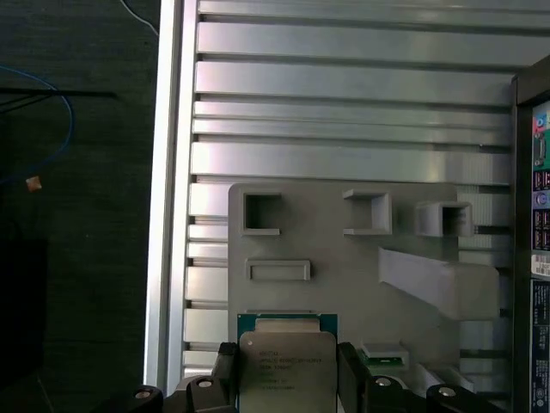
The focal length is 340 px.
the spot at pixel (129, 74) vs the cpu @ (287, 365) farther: spot at pixel (129, 74)
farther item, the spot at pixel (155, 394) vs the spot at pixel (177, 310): spot at pixel (177, 310)
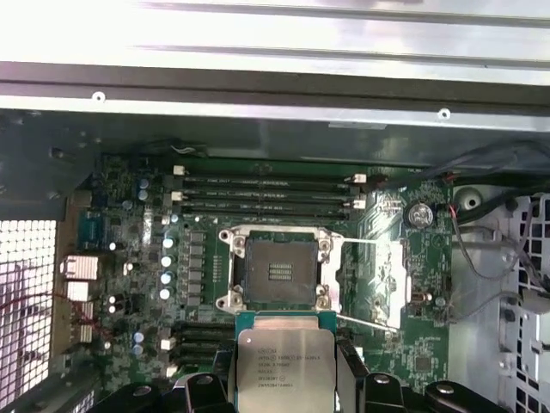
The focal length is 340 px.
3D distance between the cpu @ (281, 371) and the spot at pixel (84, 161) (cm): 18.5
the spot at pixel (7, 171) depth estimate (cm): 16.4
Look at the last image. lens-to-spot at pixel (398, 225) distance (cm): 28.4
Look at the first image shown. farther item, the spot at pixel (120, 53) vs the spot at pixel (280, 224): spot at pixel (120, 53)
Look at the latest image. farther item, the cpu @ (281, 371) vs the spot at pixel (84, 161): spot at pixel (84, 161)
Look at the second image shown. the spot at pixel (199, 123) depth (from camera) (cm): 19.2
